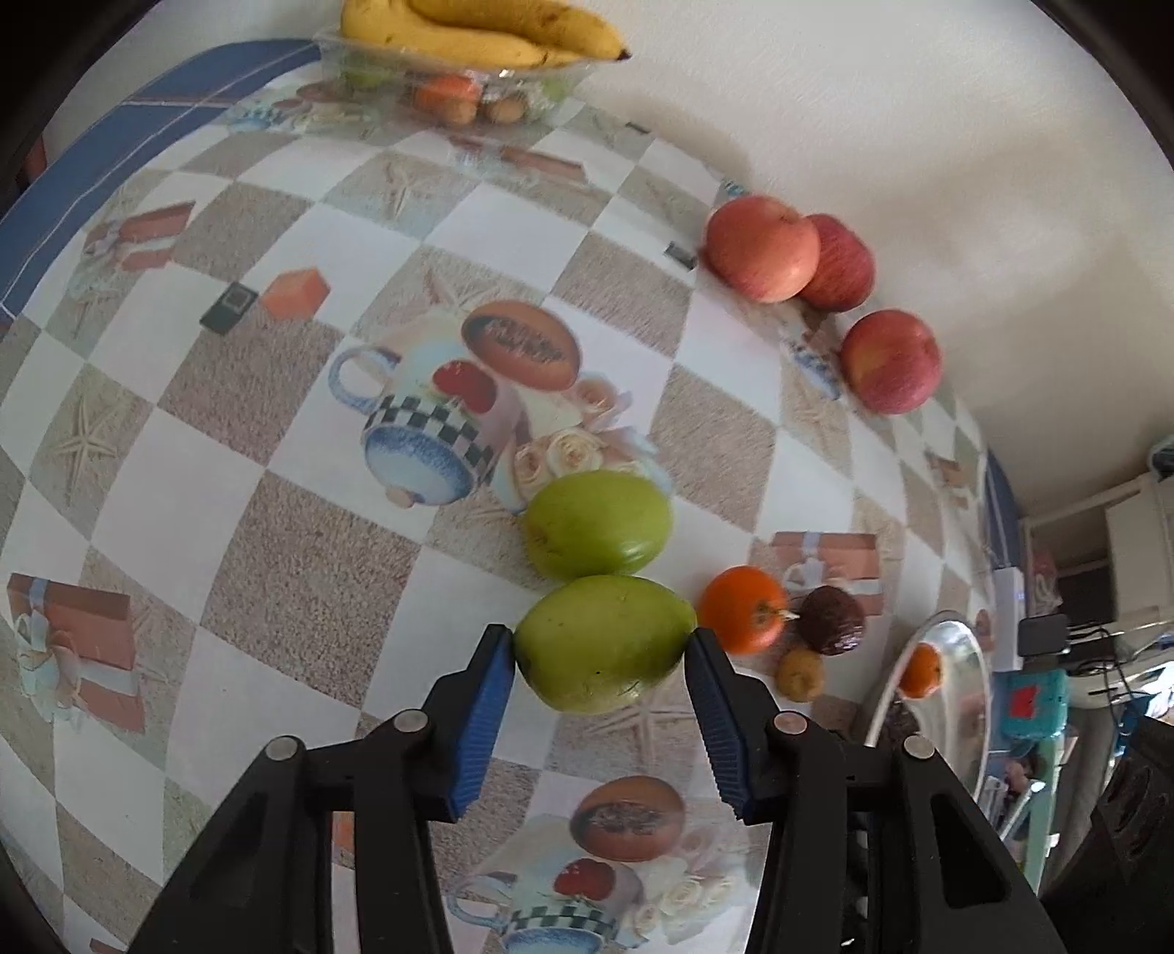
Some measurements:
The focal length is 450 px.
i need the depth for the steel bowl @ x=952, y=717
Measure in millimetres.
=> 246 mm
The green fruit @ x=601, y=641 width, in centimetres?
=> 4.4 cm
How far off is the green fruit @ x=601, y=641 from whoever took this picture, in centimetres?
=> 10.5 cm
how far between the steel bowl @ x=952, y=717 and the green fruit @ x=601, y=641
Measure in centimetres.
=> 33.9 cm
